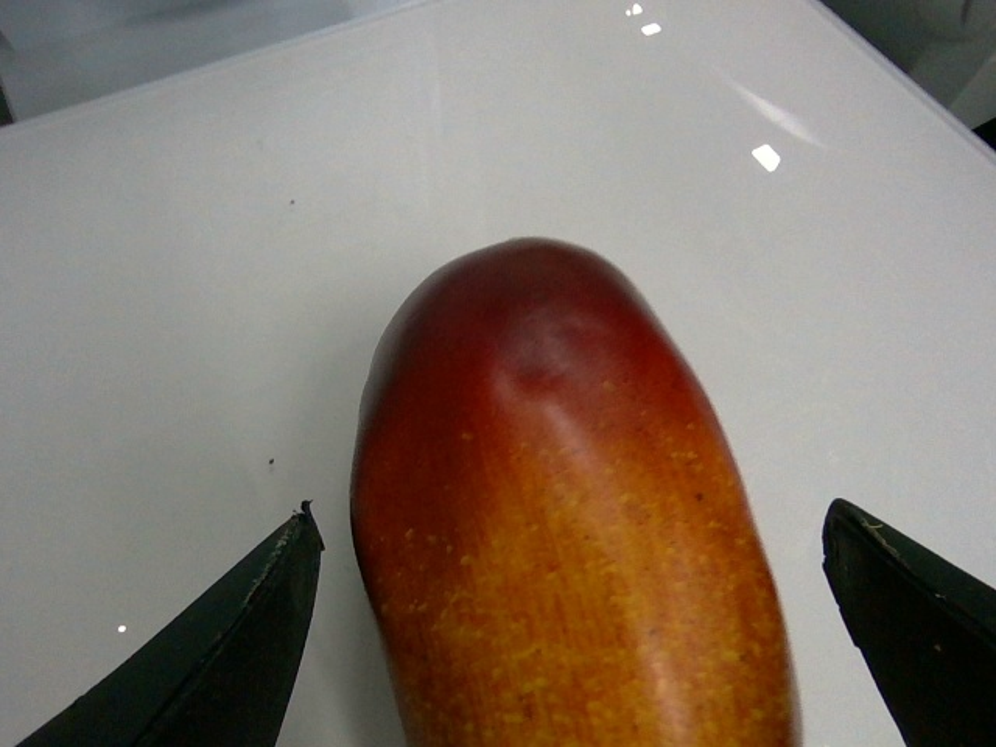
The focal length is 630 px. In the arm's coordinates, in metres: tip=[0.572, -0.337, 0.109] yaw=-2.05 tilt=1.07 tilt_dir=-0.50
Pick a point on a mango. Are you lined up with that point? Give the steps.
Mango: pixel (561, 531)
Going straight down, the gripper lands at: (567, 529)
Offset right in the picture ≈ -0.003 m
Offset up in the picture ≈ -0.007 m
Picture right, in the arm's axes = (cos(yaw), sin(yaw)) = (cos(-2.05), sin(-2.05)) = (-0.461, -0.887)
Picture up, in the arm's axes = (-sin(yaw), cos(yaw)) = (0.887, -0.461)
Move = offset right * picture right + offset up * picture up = -0.003 * (-0.461, -0.887) + (-0.007) * (0.887, -0.461) = (-0.005, 0.006) m
Target = tip + move = (0.572, -0.337) + (-0.005, 0.006) = (0.567, -0.331) m
Length of the move = sqrt((-0.005)^2 + 0.006^2) = 0.008 m
Lined up (within 0.02 m)? 0.008 < 0.02, so yes
